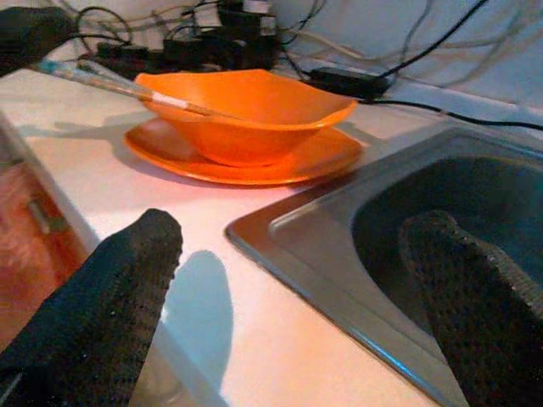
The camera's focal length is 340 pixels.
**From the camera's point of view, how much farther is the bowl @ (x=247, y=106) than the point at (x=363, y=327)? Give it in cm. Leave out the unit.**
20.8

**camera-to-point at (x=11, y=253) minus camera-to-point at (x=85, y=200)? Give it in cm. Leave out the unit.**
13.3

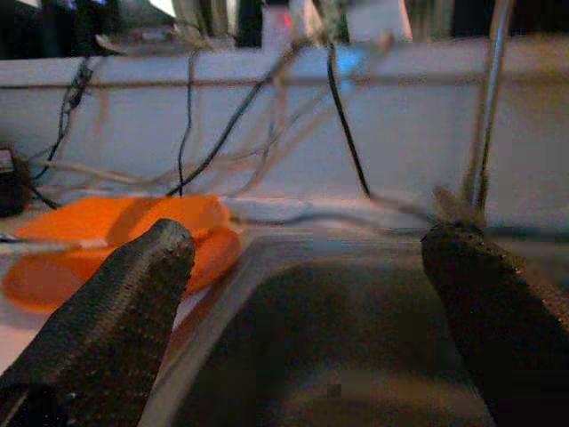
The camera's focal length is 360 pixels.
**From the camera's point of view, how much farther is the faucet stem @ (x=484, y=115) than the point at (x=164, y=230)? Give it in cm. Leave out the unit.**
30.0

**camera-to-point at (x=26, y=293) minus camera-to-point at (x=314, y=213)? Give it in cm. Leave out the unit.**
-20.2

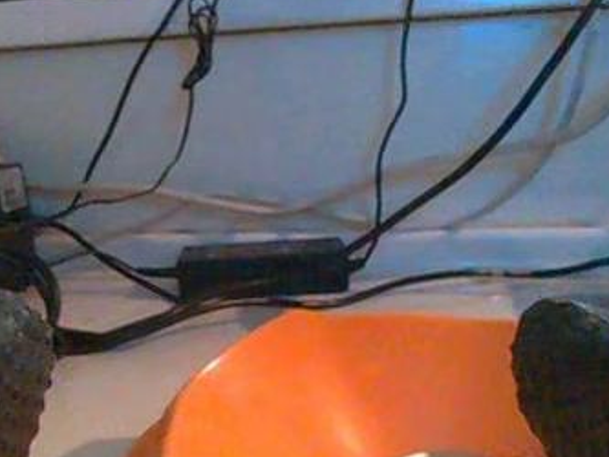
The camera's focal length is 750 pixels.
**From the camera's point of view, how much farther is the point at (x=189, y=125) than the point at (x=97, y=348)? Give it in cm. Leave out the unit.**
14.3

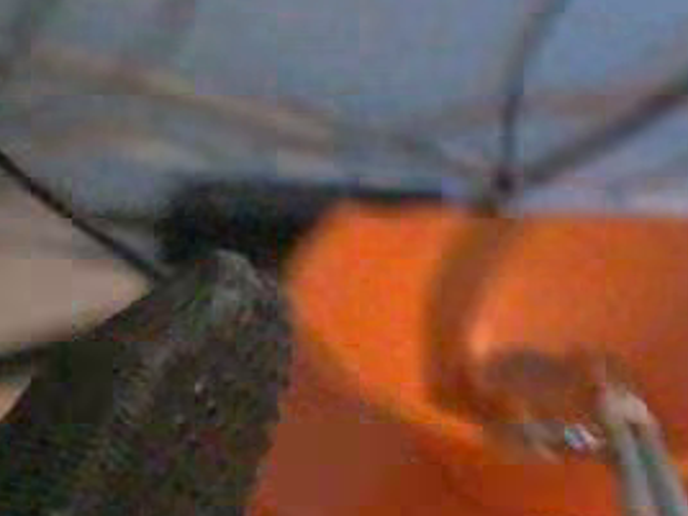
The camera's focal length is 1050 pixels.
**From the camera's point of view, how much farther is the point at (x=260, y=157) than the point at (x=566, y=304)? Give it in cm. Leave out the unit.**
13.2

